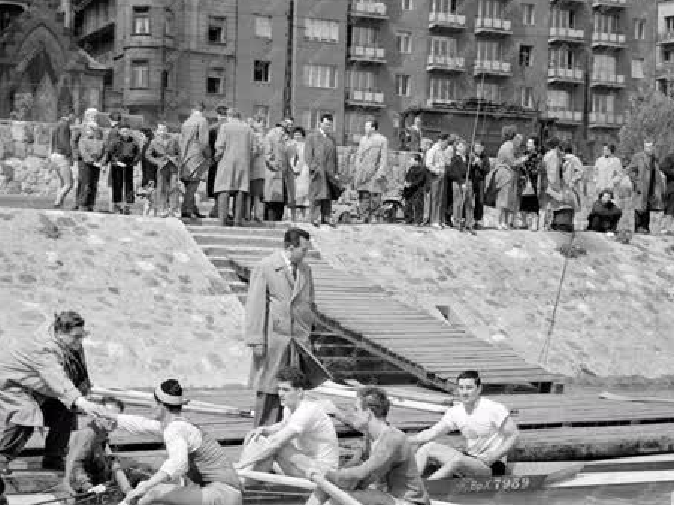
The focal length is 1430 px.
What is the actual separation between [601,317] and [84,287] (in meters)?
10.4

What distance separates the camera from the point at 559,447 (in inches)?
642

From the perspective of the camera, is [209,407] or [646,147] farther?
[646,147]

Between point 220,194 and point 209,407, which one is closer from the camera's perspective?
point 209,407

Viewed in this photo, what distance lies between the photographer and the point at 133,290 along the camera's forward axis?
70.5 ft

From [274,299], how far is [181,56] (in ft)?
216

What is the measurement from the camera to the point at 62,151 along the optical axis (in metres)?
25.4

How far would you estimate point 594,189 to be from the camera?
39191 millimetres

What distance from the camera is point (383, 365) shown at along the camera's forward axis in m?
20.9

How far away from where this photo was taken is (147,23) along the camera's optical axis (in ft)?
257

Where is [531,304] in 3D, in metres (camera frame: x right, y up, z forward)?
(3.53, -0.94, 26.24)

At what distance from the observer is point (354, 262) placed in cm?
2533

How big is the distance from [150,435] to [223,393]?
5.76 meters

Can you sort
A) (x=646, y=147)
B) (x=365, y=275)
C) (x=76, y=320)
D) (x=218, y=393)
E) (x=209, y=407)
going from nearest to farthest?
1. (x=76, y=320)
2. (x=209, y=407)
3. (x=218, y=393)
4. (x=365, y=275)
5. (x=646, y=147)

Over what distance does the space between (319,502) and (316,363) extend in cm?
296

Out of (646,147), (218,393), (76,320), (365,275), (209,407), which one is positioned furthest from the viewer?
(646,147)

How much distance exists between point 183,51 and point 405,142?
31.1m

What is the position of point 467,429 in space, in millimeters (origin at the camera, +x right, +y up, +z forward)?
(1260, -1718, 13967)

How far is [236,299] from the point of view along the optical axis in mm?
21977

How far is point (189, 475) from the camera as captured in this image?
11591mm

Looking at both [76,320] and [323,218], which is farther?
[323,218]

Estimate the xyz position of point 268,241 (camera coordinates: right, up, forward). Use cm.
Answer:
(-119, 19, 2483)

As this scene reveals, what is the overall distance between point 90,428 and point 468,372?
373cm
